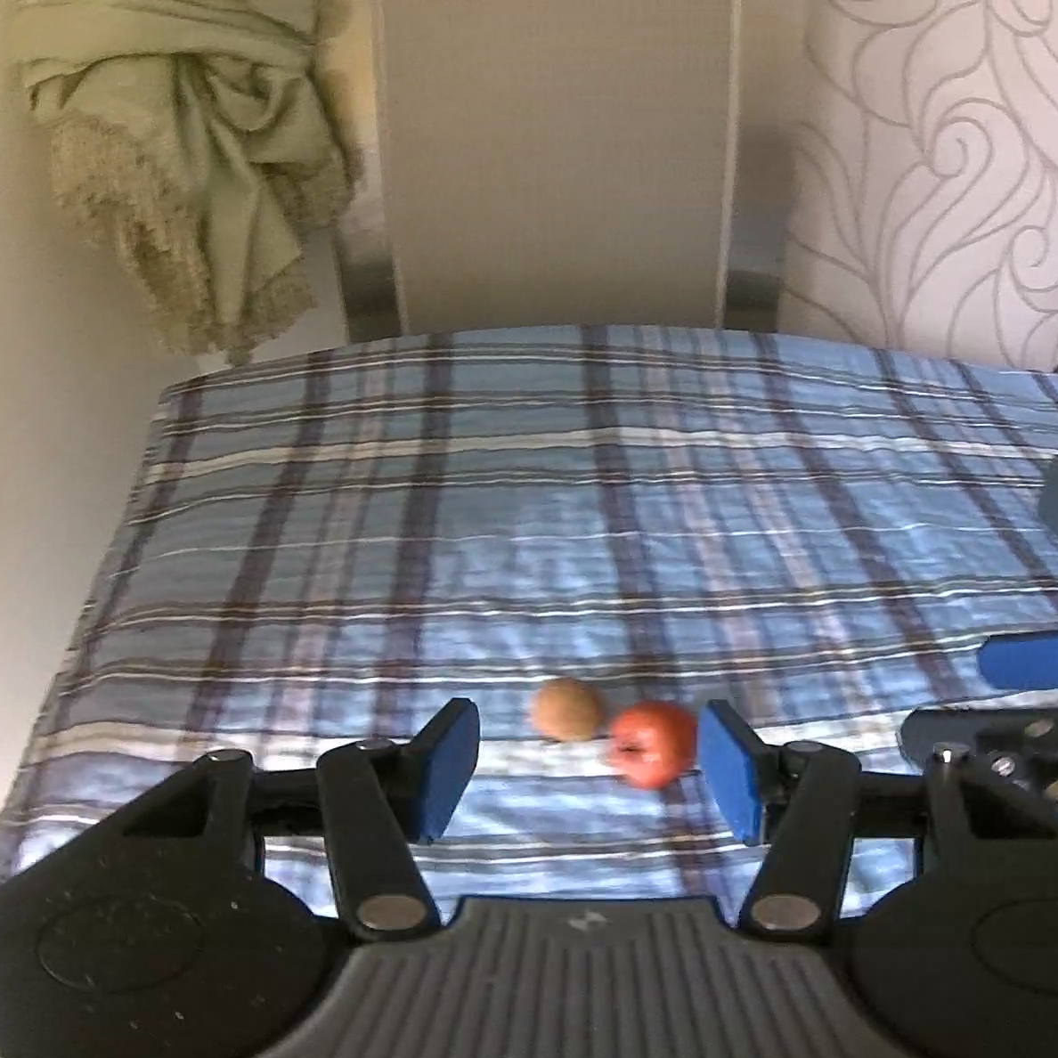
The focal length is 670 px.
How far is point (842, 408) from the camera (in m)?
0.44
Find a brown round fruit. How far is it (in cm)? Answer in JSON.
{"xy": [567, 709], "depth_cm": 23.2}
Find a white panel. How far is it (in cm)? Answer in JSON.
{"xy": [557, 161], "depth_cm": 47.0}
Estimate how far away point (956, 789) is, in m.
0.08
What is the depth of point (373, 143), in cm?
44.1
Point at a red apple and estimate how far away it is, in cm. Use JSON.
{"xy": [652, 744], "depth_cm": 21.5}
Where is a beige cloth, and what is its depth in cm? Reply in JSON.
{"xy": [191, 179], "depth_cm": 31.8}
